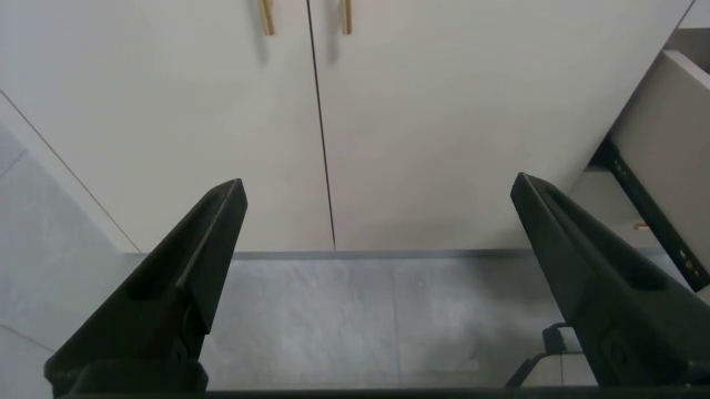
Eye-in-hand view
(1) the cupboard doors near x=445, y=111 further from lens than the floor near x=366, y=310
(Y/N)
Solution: N
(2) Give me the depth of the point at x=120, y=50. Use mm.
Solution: It's 389 millimeters away.
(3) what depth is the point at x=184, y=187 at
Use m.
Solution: Roughly 0.548 meters from the viewpoint.
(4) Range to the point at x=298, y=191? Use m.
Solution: Approximately 0.558 meters.
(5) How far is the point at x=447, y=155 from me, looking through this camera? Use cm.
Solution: It's roughly 50.9 centimeters from the lens.
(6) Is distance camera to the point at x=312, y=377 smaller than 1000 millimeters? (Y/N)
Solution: Y
